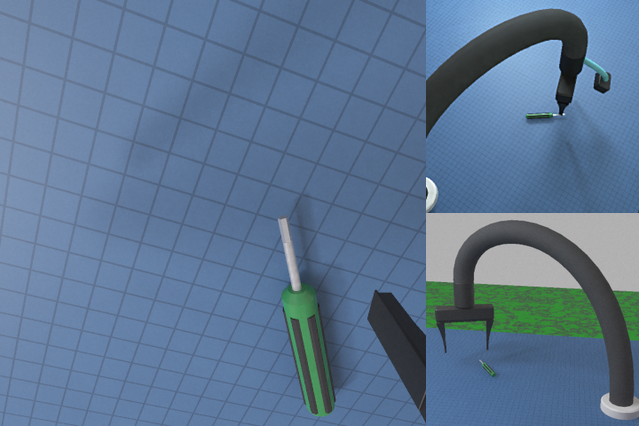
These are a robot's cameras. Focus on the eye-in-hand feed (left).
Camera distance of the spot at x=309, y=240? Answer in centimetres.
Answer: 15.5 centimetres
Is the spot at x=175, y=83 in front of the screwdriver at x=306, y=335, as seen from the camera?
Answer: yes
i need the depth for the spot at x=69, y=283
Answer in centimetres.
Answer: 15.8 centimetres
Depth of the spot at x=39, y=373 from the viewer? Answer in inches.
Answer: 7.1 inches
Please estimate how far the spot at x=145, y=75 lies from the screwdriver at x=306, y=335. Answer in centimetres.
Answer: 11.3 centimetres
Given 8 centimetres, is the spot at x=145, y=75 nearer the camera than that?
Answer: no
